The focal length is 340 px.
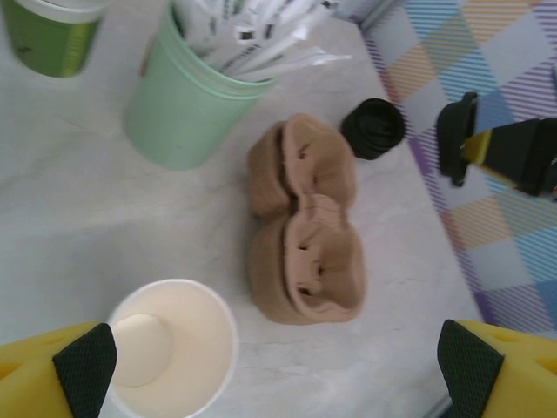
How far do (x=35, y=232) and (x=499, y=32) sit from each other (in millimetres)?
767

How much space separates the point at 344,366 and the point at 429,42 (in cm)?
65.5

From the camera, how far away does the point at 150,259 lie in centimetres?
33.7

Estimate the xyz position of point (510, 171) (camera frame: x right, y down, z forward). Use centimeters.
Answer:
(21.6, -3.5, 30.8)

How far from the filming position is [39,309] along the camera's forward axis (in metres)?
0.275

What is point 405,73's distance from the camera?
2.471ft

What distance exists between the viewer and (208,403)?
0.217m

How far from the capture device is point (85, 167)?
33.2cm

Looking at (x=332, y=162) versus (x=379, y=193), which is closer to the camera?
(x=332, y=162)

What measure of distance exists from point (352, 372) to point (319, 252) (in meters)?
0.168

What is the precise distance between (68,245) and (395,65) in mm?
745

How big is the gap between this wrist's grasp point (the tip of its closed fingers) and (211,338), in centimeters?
18.8

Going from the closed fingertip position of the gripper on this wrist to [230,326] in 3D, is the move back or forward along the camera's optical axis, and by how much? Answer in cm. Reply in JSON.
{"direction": "forward", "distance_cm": 15.2}

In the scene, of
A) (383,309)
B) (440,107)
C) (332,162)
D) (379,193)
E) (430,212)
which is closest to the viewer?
(332,162)

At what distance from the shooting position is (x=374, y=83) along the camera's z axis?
700 mm

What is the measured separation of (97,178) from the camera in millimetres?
335

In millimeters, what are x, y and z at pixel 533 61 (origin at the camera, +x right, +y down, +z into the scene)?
(442, -253, 575)

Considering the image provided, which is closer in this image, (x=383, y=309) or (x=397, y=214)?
(x=383, y=309)

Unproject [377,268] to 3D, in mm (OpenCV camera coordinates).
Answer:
(156, 88, 512)

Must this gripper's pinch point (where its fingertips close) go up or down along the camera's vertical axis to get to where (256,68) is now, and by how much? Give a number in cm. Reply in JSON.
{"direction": "up", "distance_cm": 15.7}

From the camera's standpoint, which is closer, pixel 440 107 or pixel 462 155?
pixel 462 155

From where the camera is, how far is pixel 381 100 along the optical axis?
55.4 centimetres

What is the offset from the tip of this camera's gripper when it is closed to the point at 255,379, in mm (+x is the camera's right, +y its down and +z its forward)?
(-20, 140, 260)

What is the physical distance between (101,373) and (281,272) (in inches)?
8.92

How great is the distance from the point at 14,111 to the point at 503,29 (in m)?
0.747

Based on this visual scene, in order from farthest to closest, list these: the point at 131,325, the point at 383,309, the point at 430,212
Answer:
the point at 430,212, the point at 383,309, the point at 131,325

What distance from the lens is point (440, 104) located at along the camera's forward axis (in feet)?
2.308
